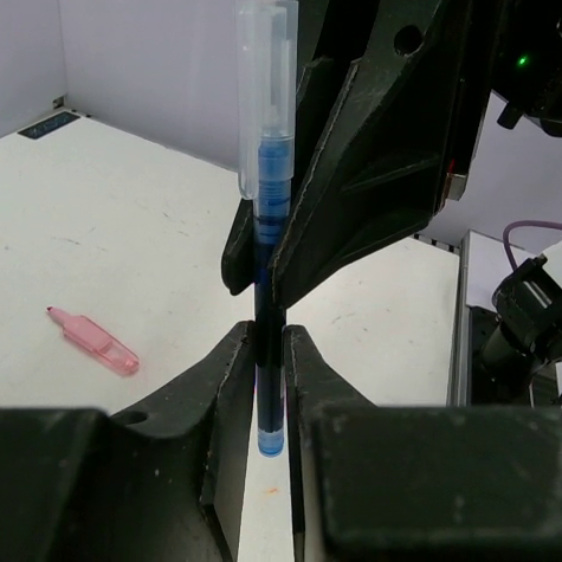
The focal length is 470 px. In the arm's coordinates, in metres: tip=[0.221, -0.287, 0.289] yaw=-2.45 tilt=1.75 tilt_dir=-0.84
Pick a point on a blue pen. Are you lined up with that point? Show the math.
Blue pen: pixel (267, 24)
Going straight down, the gripper lands at: (270, 334)
Error right in the picture ≈ -0.016 m
Error up in the picture ≈ 0.007 m
Picture right, in the arm's axes = (cos(yaw), sin(yaw)) = (cos(-2.45), sin(-2.45)) = (-0.770, -0.638)
Picture up, in the arm's axes = (-sin(yaw), cos(yaw)) = (0.638, -0.770)
Move = error right × picture right + error up × picture up = -0.016 × (-0.770, -0.638) + 0.007 × (0.638, -0.770) = (0.017, 0.005) m
Goal = tip + move = (0.221, -0.287) + (0.017, 0.005) = (0.238, -0.282) m
Length of the move = √(0.017² + 0.005²) = 0.018 m
Lined up (within 0.02 m)? 0.018 < 0.02, so yes
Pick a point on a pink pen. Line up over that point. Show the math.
Pink pen: pixel (78, 328)
Going straight down, the gripper lands at: (270, 334)
Error right in the picture ≈ -0.153 m
Error up in the picture ≈ 0.215 m
Picture right, in the arm's axes = (cos(yaw), sin(yaw)) = (cos(-2.45), sin(-2.45)) = (-0.770, -0.638)
Picture up, in the arm's axes = (-sin(yaw), cos(yaw)) = (0.638, -0.770)
Move = error right × picture right + error up × picture up = -0.153 × (-0.770, -0.638) + 0.215 × (0.638, -0.770) = (0.255, -0.068) m
Goal = tip + move = (0.221, -0.287) + (0.255, -0.068) = (0.476, -0.355) m
Length of the move = √(0.255² + (-0.068)²) = 0.264 m
Already lined up (within 0.02 m)? 0.264 ≥ 0.02, so no
